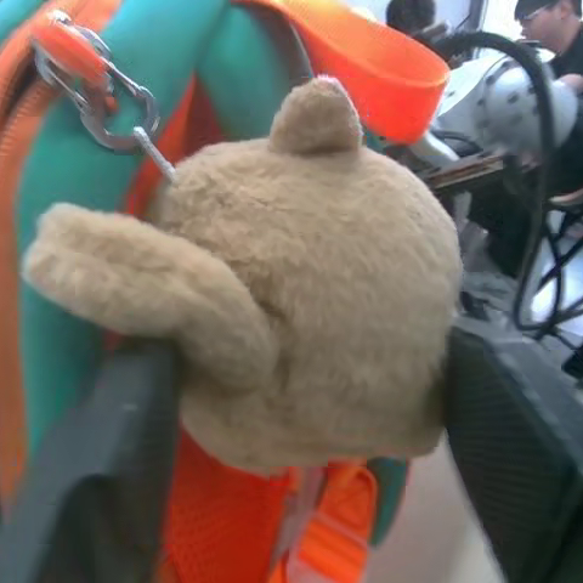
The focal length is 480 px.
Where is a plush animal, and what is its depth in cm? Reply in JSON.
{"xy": [310, 305], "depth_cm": 8.3}
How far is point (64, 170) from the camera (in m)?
0.091
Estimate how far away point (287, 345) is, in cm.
8.3
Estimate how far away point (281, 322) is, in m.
0.083
